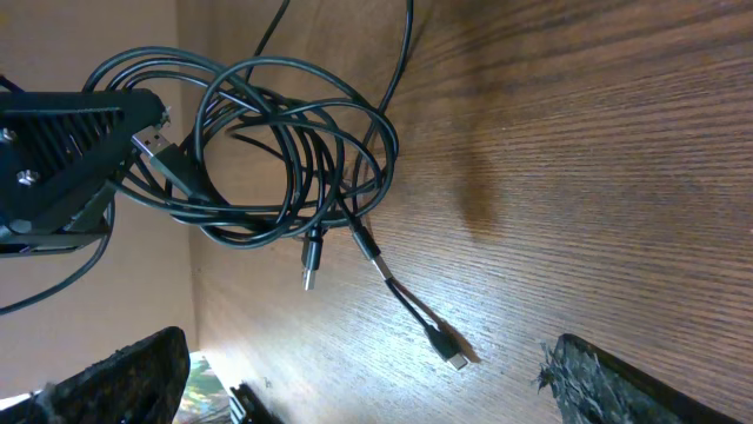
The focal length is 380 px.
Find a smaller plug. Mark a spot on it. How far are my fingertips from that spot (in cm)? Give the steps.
Where the fingertips would meet: pixel (372, 351), depth: about 9.5 cm
Smaller plug: pixel (442, 342), depth: about 21.1 cm
Ahead = object depth - fingertip depth = 21.1 - 9.5 = 11.6 cm
Right of the fingertips: about 3.9 cm
Down from the fingertips: about 3.8 cm
Straight-line distance = sqrt(ahead^2 + right^2 + down^2) = sqrt(11.6^2 + 3.9^2 + 3.8^2) = 12.8 cm
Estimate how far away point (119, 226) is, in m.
0.751
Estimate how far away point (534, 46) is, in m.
0.159
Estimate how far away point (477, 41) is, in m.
0.183
